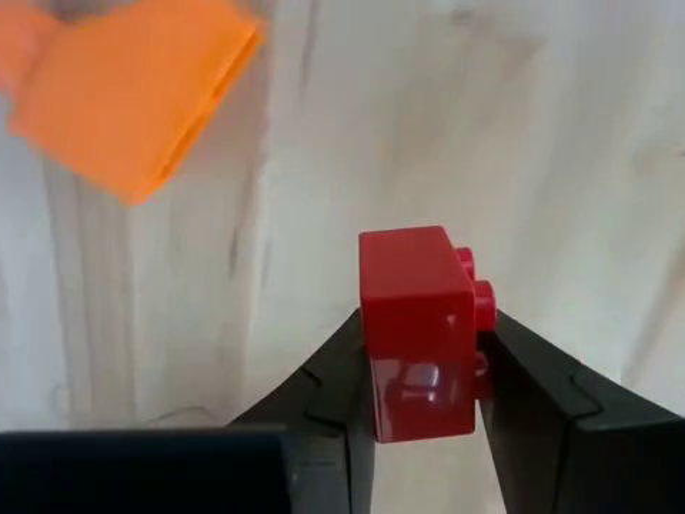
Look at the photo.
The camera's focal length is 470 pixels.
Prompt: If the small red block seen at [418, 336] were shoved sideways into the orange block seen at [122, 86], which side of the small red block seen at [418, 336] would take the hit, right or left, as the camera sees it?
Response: left

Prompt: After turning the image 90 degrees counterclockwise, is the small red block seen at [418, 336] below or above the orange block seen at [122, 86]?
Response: above

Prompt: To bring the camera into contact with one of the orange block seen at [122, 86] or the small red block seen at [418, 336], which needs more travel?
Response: the orange block

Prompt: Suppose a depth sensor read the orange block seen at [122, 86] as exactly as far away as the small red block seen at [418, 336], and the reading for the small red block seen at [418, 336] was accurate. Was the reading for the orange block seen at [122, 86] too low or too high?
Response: too low

